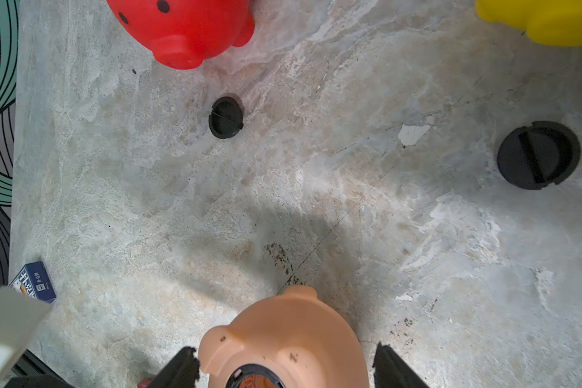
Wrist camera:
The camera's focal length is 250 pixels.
Input: How far apart are the fingertips and the red piggy bank?
Output: 199 millimeters
